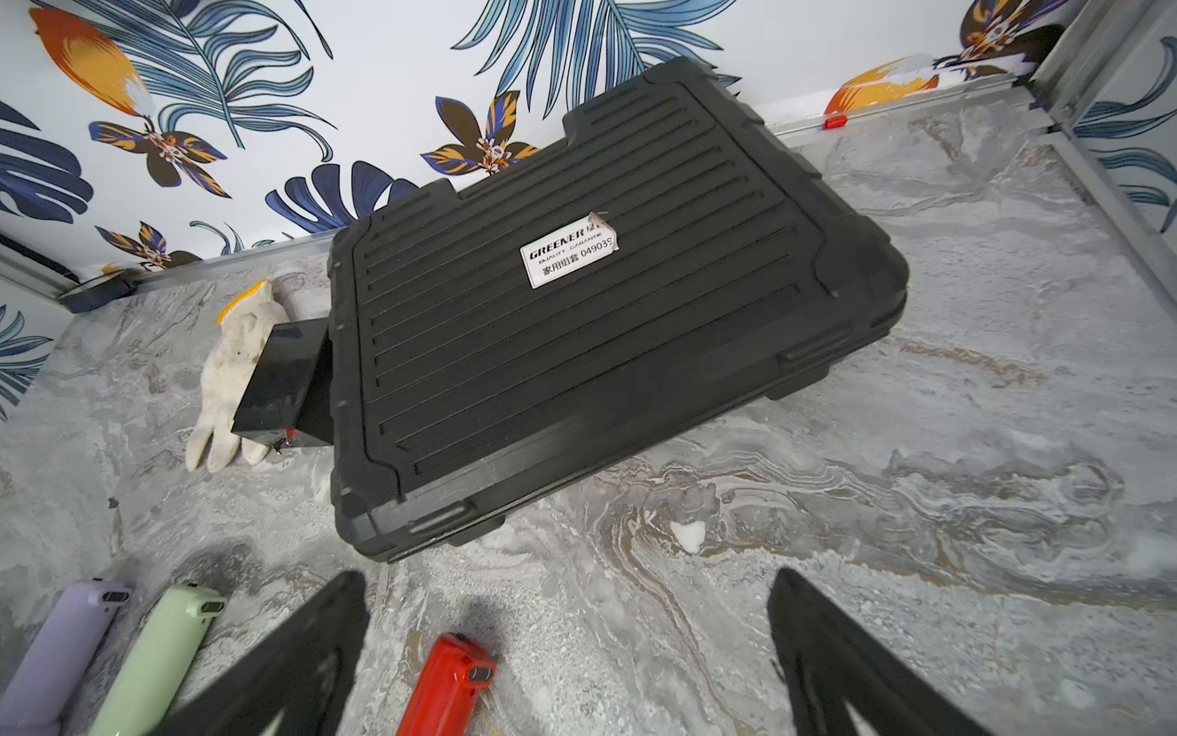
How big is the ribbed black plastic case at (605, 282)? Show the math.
Physical size: about 34.9 cm
Opposite edges: (332, 408), (823, 183)
Apparent size = sqrt((823 - 332)^2 + (408 - 183)^2) = 540 px
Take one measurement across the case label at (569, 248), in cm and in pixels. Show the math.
Physical size: about 6.6 cm
Opposite edges: (526, 269), (612, 228)
Apparent size = sqrt((612 - 526)^2 + (269 - 228)^2) = 95 px
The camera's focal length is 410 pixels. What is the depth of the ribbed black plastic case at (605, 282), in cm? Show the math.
Depth = focal length * physical size / apparent size = 410 * 34.9 / 540 = 26.5 cm
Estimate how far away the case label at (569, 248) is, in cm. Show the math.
Depth = focal length * physical size / apparent size = 410 * 6.6 / 95 = 28.5 cm
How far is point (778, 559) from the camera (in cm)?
24.3
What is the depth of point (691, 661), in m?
0.23
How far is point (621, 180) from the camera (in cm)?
30.7
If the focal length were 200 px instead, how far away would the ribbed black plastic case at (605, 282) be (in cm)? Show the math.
Depth = focal length * physical size / apparent size = 200 * 34.9 / 540 = 12.9 cm
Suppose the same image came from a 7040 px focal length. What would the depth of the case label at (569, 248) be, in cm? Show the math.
Depth = focal length * physical size / apparent size = 7040 * 6.6 / 95 = 489.1 cm
